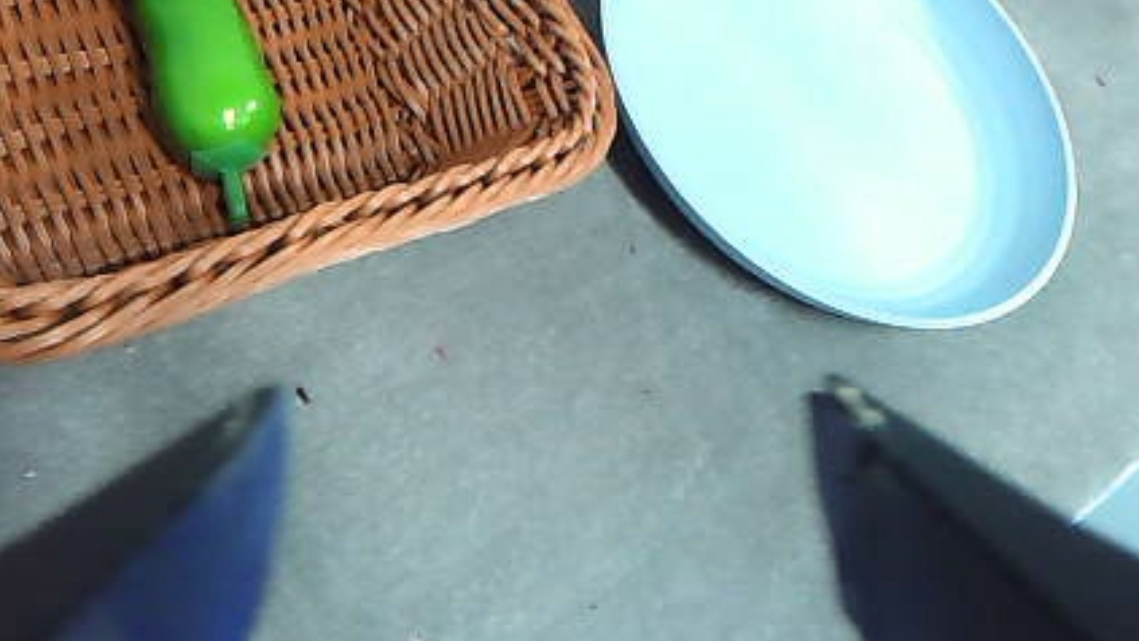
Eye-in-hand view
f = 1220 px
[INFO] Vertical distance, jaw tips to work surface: 197 millimetres
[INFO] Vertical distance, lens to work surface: 315 millimetres
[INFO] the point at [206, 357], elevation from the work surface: 0 millimetres
